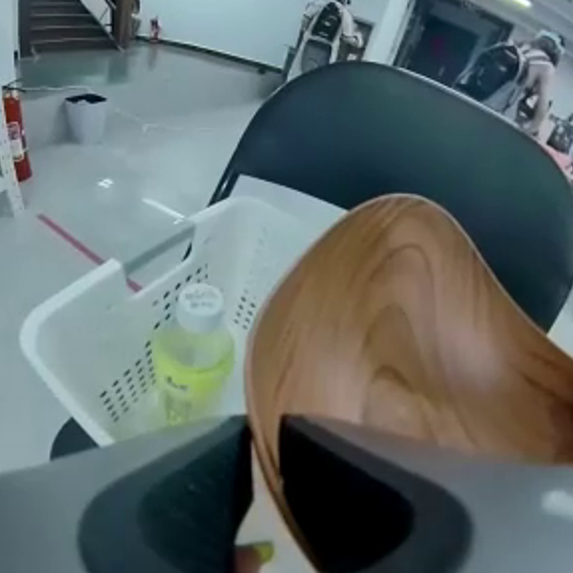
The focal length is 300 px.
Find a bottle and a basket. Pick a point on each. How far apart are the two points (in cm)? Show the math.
Bottle: at (194, 350), depth ≈ 19.8 cm
Basket: at (86, 340), depth ≈ 20.0 cm
Offset in the image plane ≈ 8.3 cm
Depth offset = 20.0 - 19.8 = 0.2 cm
Distance = sqrt(offset in the image plane^2 + depth offset^2) = sqrt(8.3^2 + 0.2^2) = 8.3 cm
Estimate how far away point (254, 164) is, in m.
0.368
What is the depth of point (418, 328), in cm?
18.6
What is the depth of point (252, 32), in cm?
349.9
